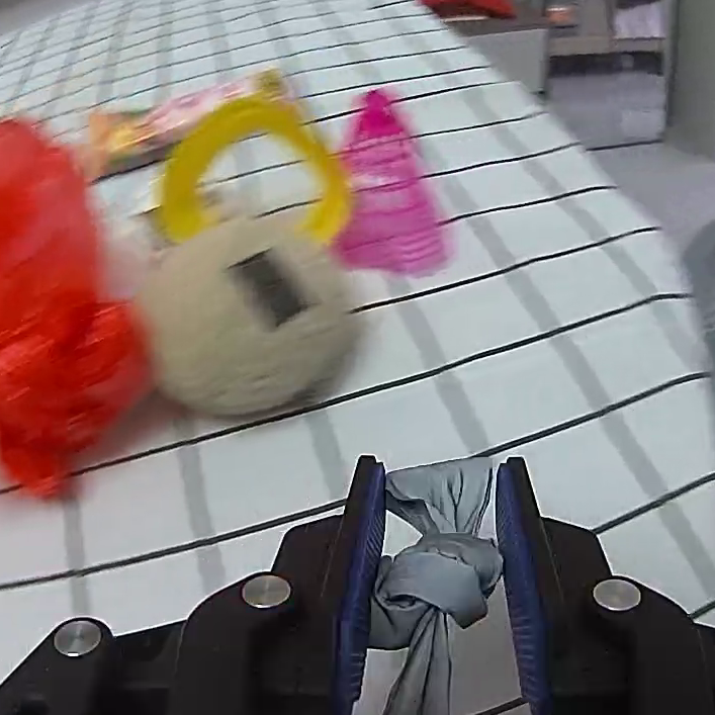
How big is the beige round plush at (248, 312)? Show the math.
Physical size: about 6.7 cm
Opposite edges: (223, 217), (274, 411)
Size in the image = sqrt((274 - 223)^2 + (411 - 217)^2) = 201 px
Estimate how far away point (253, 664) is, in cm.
6.3
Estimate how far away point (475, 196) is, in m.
0.29
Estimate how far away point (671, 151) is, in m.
1.69
